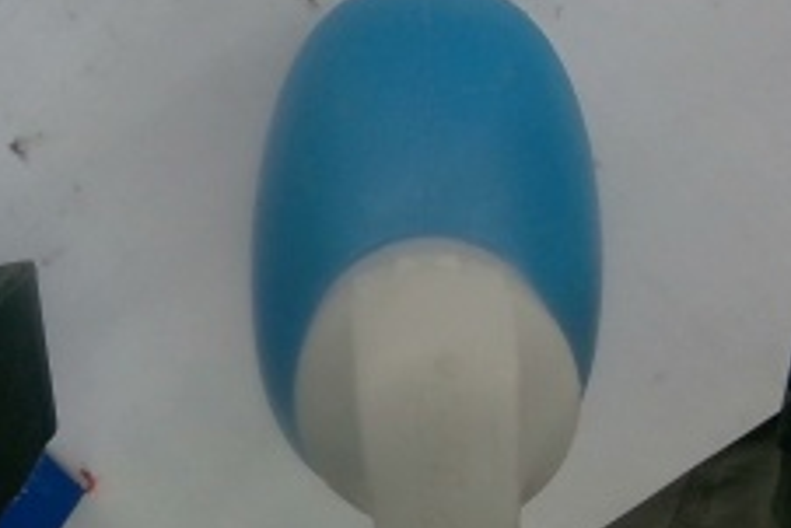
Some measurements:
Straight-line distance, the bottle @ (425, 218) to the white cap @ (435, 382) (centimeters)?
~2.0 cm

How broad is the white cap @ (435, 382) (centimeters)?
~3.2 cm

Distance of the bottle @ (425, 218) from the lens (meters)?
~0.090 m

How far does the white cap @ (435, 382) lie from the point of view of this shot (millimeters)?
~81 mm

